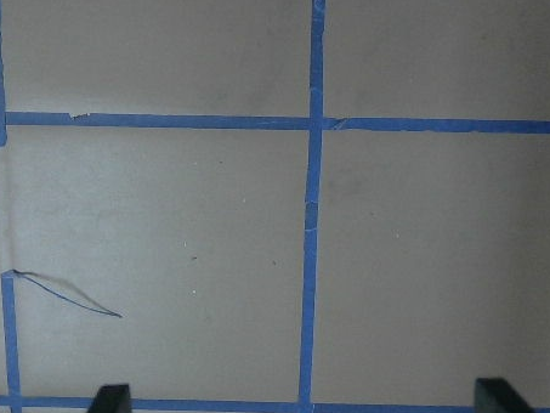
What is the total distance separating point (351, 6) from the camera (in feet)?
1.373

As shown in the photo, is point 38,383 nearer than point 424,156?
No

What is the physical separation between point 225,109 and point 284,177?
7.1cm

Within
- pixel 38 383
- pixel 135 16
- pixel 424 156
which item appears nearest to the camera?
pixel 135 16

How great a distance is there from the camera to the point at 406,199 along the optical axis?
45.0 centimetres

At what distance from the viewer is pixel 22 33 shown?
0.417 m

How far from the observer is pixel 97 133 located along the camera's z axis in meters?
0.435

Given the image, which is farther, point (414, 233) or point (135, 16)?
point (414, 233)

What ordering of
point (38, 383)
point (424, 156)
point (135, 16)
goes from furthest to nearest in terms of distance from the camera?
point (38, 383)
point (424, 156)
point (135, 16)

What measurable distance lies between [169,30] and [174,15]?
1.2 centimetres

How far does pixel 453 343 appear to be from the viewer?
477 millimetres

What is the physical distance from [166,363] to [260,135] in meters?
0.208

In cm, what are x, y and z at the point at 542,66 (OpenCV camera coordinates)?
(20.4, -10.8, 43.0)

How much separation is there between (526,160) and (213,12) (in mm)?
270

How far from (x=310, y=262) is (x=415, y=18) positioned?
0.207m

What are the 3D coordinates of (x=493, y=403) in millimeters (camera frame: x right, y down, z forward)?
(52, 47, 136)

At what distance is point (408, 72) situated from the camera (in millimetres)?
429

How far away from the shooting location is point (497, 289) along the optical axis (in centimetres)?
46.8

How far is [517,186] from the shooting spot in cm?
45.0

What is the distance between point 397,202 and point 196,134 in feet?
0.554

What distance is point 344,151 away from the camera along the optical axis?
44.1 centimetres

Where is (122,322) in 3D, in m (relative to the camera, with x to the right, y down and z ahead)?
(-0.127, 0.096, 0.468)

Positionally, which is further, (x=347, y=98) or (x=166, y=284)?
(x=166, y=284)
